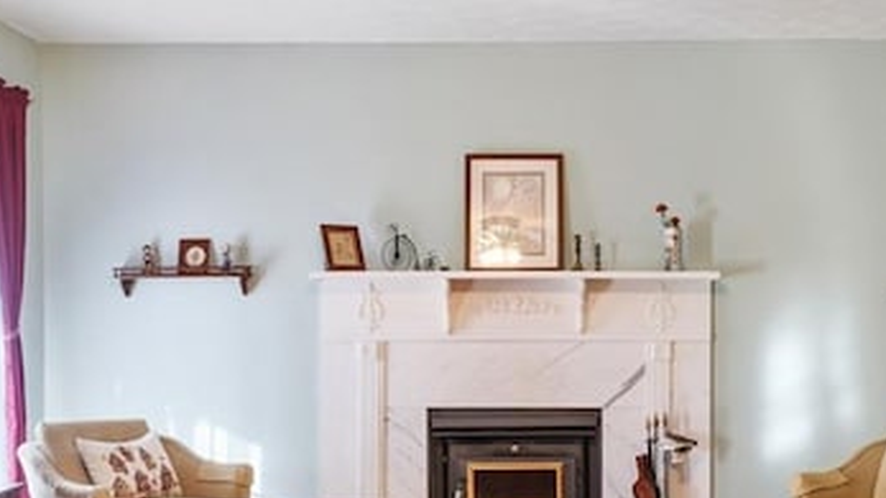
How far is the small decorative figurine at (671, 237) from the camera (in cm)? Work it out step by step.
Edges: (667, 203), (675, 270)
Real size ≈ 34.1 cm
Size in the image = sqrt((675 - 667)^2 + (270 - 203)^2) = 67 px
Focal length ≈ 990 px
Depth = focal length * real size / size in the image = 990 * 34.1 / 67 = 503.9 cm
